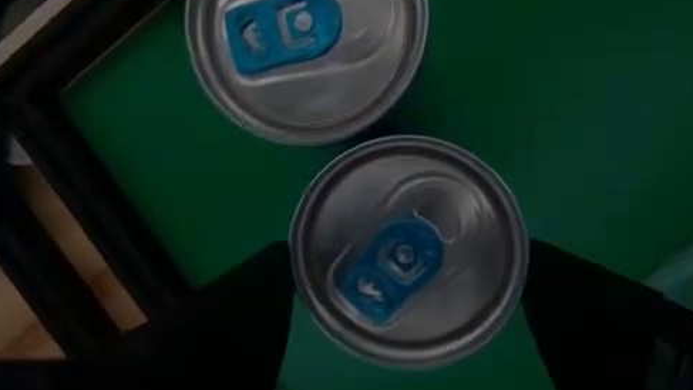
I'd like the distance from the camera to the spot at pixel column 355, row 114. -> 3.8 inches
Tell me the distance between the spot at pixel column 355, row 114 and the spot at pixel column 164, row 302. -> 7.9 inches
Say the depth of the spot at pixel column 145, row 128. -> 9.9 inches
